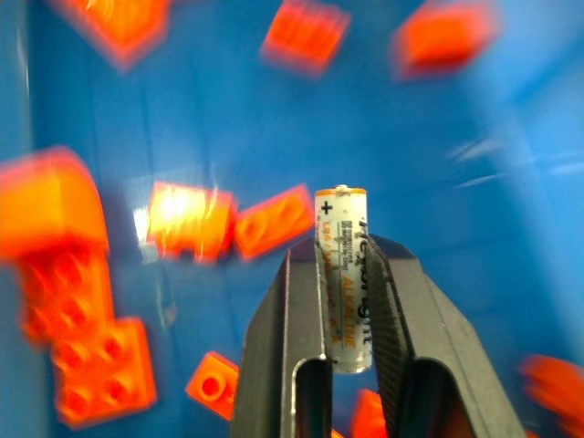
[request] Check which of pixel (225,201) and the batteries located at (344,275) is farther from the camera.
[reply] Pixel (225,201).
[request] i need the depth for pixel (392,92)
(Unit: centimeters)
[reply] 17.1 centimeters.
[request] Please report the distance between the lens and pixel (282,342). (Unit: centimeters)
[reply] 6.3 centimeters.
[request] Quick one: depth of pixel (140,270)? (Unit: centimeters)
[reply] 14.7 centimeters.
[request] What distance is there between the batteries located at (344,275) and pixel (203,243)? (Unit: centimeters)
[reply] 7.1 centimeters.
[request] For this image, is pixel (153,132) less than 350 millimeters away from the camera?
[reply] Yes.
